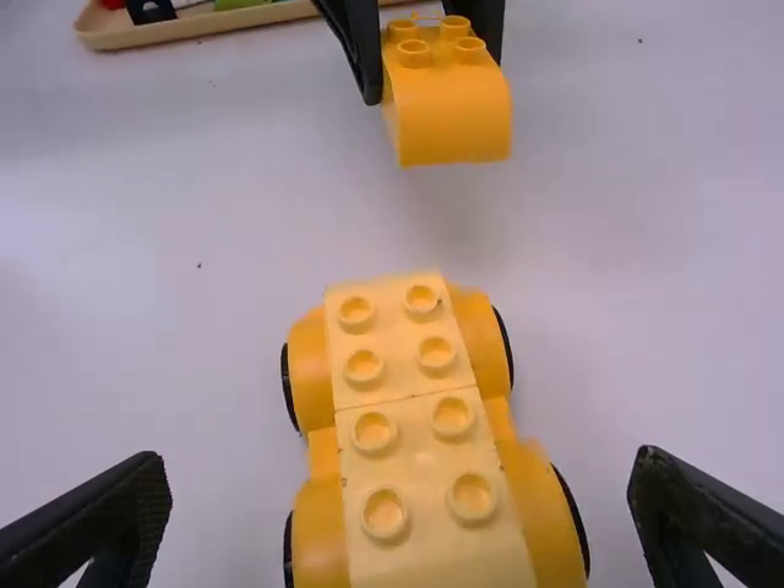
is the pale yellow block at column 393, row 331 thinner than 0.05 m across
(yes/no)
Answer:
yes
